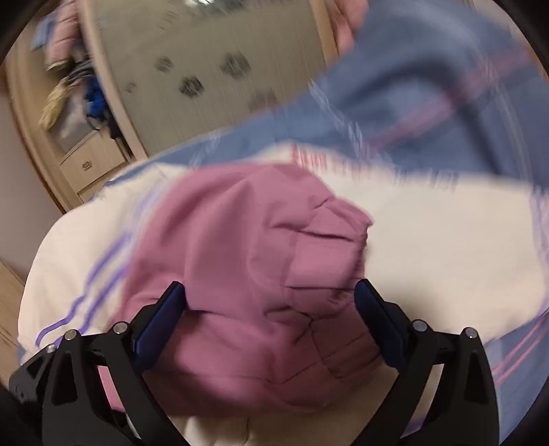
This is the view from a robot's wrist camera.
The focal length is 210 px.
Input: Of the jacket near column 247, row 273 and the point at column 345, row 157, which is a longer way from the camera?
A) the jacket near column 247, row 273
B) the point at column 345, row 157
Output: B)
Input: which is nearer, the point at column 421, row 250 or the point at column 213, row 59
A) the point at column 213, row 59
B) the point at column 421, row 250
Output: B)
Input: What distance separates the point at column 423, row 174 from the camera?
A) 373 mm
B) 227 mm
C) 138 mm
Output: B)
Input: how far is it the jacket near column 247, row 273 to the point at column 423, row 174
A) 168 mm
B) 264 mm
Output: B)
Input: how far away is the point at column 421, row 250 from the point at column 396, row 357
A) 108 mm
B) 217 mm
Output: A)
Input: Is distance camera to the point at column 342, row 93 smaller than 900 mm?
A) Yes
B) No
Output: A)
